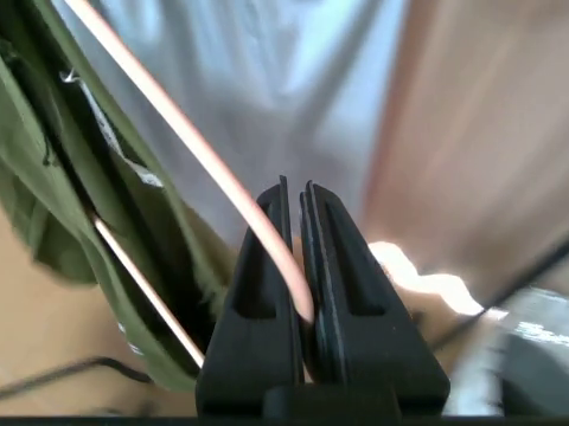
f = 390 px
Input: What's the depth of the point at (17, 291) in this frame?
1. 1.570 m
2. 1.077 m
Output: 2
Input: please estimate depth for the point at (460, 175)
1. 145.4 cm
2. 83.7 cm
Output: 2
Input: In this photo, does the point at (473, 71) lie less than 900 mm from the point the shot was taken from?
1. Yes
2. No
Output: 1
